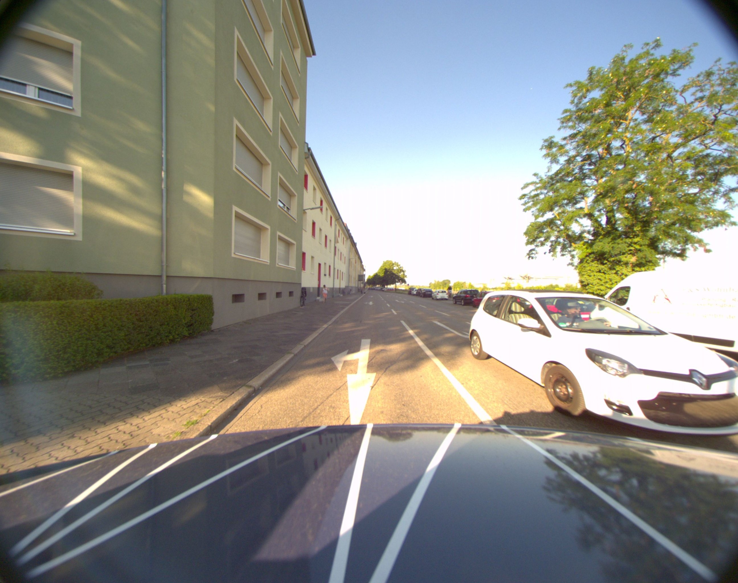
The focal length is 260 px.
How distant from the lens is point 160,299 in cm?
684

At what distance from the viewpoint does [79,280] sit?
6.16 metres

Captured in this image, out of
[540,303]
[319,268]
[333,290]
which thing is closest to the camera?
[540,303]

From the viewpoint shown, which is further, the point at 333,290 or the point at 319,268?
the point at 333,290

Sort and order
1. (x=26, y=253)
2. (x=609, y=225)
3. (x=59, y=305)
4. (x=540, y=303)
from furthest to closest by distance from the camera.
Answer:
1. (x=609, y=225)
2. (x=26, y=253)
3. (x=59, y=305)
4. (x=540, y=303)

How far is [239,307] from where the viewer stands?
940 cm

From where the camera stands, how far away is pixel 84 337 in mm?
4055

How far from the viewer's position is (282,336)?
8.50 m

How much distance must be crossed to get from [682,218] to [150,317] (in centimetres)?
2382

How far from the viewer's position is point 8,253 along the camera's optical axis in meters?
5.52

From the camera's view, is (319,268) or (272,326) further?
(319,268)

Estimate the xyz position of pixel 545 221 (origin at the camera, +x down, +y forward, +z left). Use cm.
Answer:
(-531, 1882, -1271)

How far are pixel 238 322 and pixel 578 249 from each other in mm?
21230

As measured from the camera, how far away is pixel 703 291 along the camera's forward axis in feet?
22.1

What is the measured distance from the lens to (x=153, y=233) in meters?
6.83

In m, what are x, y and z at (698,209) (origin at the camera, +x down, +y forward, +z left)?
(-4.39, 13.43, -17.01)

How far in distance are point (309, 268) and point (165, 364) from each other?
1585 centimetres

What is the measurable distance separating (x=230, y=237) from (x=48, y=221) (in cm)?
384

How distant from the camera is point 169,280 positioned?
7.07 m

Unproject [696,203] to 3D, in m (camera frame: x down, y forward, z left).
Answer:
(-5.07, 14.49, -18.24)

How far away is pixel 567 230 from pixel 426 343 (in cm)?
1869

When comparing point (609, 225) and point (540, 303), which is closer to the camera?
point (540, 303)

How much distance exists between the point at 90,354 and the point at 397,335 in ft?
23.7
